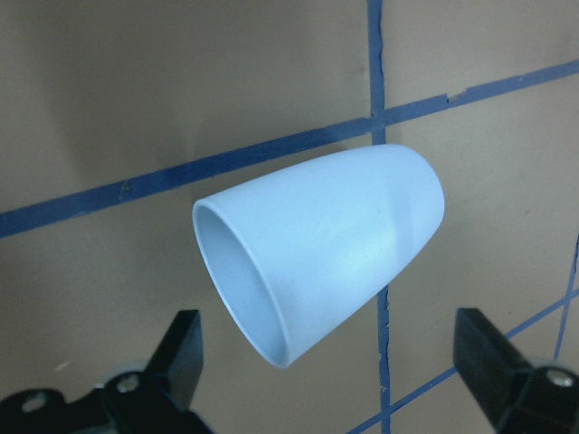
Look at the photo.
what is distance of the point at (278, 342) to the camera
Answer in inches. 7.2 inches
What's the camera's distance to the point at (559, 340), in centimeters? 46.3 centimeters
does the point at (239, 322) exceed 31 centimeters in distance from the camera No
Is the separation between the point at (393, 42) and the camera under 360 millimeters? Yes
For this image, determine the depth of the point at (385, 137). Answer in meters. 0.248 meters
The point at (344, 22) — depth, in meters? 0.211 meters
